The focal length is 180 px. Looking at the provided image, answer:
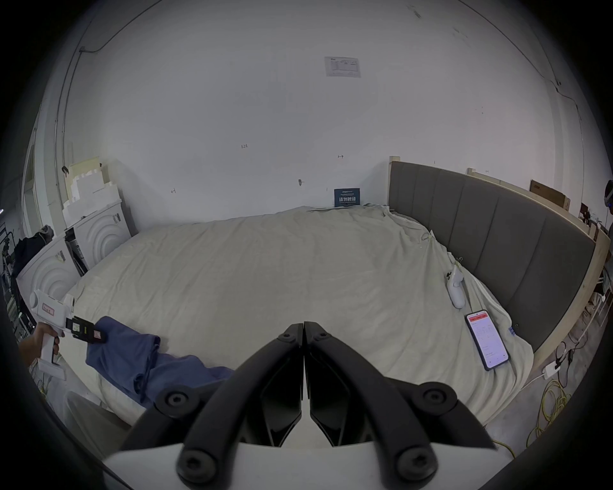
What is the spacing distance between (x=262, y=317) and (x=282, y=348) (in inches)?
14.87

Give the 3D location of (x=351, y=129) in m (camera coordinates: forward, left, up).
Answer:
(0.973, -0.283, 0.730)

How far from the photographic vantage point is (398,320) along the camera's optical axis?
1.195 feet

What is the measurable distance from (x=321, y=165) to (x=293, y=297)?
90.1 cm

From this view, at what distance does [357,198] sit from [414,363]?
3.544 feet

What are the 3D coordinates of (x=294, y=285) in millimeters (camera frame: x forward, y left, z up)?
(509, 36, -115)

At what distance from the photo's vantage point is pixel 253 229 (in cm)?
90.8

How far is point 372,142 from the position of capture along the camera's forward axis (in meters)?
1.009

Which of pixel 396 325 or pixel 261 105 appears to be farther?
pixel 261 105

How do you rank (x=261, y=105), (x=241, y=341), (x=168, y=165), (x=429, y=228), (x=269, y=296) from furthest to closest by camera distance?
(x=168, y=165), (x=261, y=105), (x=429, y=228), (x=269, y=296), (x=241, y=341)

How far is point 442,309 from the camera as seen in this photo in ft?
1.175

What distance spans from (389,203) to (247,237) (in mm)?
862

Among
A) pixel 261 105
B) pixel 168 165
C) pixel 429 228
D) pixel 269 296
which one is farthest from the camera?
pixel 168 165

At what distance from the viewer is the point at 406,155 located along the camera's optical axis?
40.86 inches

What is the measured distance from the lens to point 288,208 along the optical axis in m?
1.208

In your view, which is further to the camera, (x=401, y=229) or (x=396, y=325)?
(x=401, y=229)

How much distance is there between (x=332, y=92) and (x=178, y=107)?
1.057 m

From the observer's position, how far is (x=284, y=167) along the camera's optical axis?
1083mm

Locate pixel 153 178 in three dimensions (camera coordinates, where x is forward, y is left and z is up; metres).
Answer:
(1.033, 1.213, 0.533)

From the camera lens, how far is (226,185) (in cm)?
111.6

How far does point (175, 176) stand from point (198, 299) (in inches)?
43.34

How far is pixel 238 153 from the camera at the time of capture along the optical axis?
102.2 cm

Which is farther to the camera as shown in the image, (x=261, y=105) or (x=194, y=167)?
(x=194, y=167)
